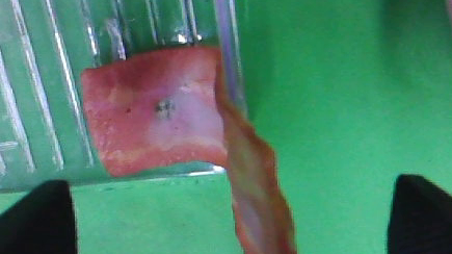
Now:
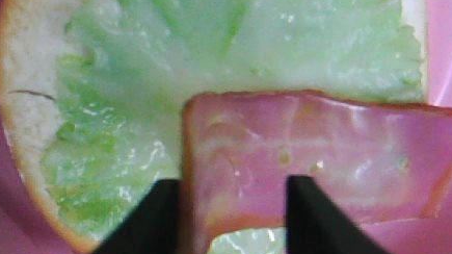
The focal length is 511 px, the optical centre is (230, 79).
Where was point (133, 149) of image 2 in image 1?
out of view
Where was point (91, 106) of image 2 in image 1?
out of view
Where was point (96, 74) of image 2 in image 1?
out of view
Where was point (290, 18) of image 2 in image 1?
out of view
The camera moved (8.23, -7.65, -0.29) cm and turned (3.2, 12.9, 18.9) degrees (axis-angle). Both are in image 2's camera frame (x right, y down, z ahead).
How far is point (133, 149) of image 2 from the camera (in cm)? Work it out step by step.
Match in image 1: out of view, so can't triangulate
Depth ≈ 15.0 cm
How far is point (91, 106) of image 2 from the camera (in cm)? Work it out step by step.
Match in image 1: out of view, so can't triangulate
Depth ≈ 14.3 cm
